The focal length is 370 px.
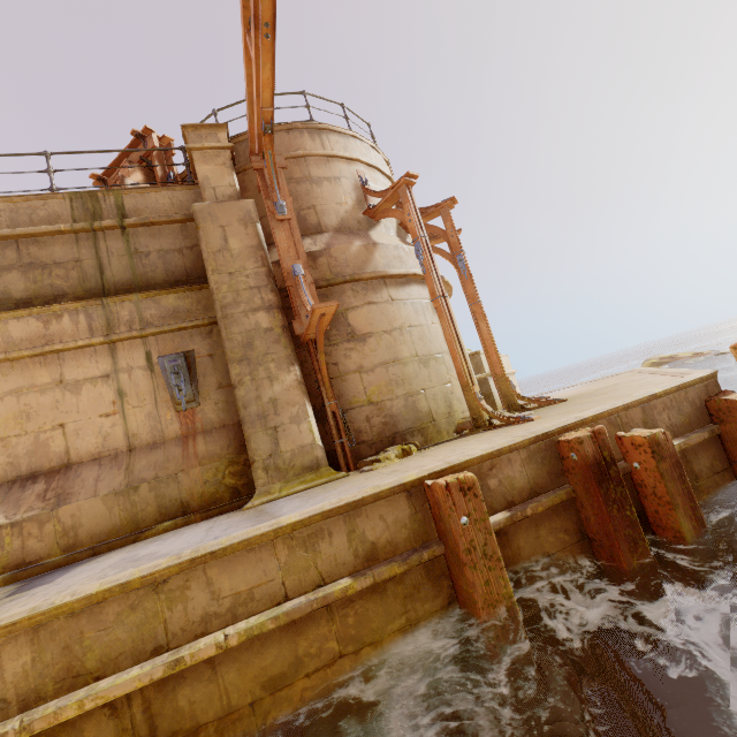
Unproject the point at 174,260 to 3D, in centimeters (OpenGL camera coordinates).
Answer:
(-349, 194, -664)

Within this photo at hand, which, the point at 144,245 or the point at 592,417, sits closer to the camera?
the point at 592,417

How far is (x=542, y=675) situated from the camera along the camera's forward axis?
375cm

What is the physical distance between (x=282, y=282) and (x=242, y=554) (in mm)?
4750

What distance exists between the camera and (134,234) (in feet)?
21.5

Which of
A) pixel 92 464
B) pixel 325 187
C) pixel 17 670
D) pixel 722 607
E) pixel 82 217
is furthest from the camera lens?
pixel 325 187

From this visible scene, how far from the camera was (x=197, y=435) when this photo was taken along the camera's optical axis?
19.4 feet

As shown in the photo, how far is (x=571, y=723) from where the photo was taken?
3354 mm

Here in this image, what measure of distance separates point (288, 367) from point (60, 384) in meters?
3.41

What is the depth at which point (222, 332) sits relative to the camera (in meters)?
6.04

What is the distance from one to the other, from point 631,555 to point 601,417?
1.56 m

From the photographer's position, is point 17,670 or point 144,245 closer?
point 17,670

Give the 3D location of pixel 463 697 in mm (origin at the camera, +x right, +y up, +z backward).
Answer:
(905, -3133, -3512)

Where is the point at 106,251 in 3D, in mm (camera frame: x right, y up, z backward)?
(-4529, 2021, -6371)

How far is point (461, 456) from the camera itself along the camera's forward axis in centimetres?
410

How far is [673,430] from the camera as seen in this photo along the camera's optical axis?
16.1 ft

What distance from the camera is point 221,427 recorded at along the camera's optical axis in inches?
238

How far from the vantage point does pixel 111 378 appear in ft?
19.0

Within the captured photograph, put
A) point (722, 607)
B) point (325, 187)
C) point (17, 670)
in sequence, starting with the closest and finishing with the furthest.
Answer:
1. point (17, 670)
2. point (722, 607)
3. point (325, 187)

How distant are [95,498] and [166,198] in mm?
5243

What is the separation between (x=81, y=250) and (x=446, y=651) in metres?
7.85

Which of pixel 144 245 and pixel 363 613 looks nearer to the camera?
pixel 363 613

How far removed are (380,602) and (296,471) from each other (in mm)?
2490
